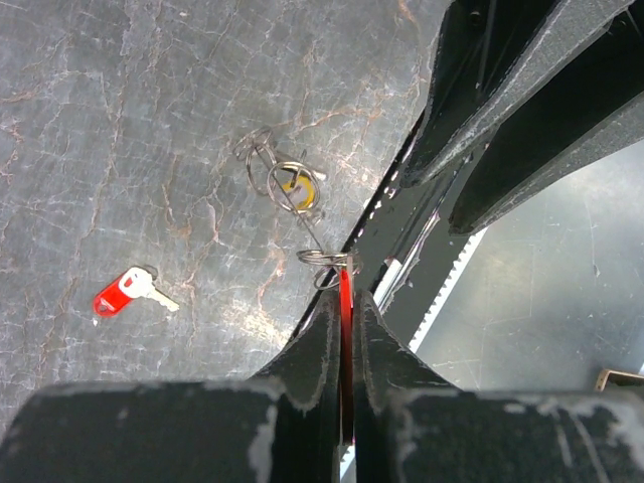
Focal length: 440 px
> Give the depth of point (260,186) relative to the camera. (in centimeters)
Approx. 40.1 cm.
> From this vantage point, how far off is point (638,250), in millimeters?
Approx. 536 mm.
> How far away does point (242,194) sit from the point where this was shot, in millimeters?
Approx. 399 mm.
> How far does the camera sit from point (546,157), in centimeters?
Approx. 13.9 cm.
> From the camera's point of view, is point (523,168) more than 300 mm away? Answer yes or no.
No.
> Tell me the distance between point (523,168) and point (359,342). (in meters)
Approx. 0.091 m.
